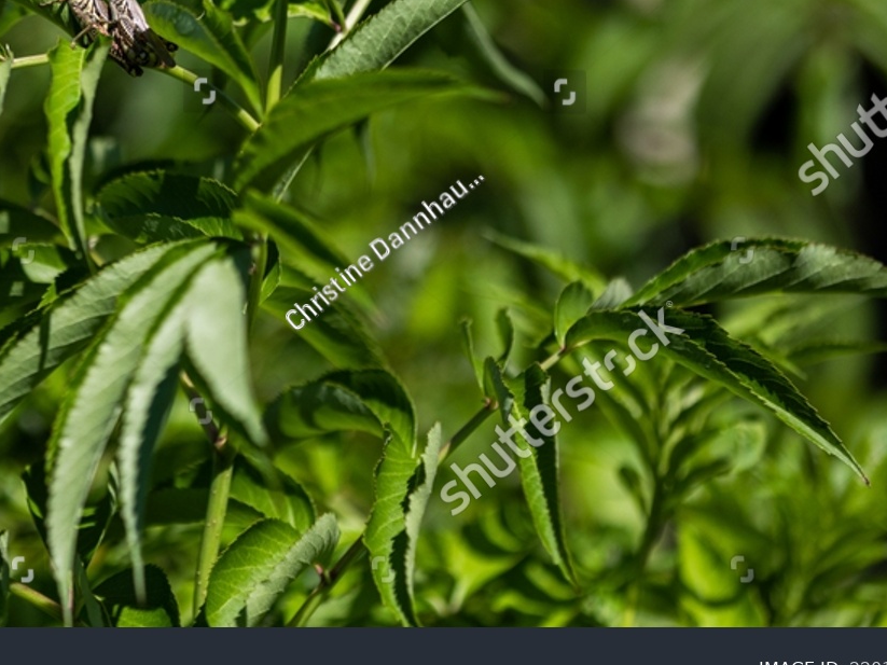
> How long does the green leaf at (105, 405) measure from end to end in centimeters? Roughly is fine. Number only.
10
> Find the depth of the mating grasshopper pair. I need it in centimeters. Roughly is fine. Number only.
59
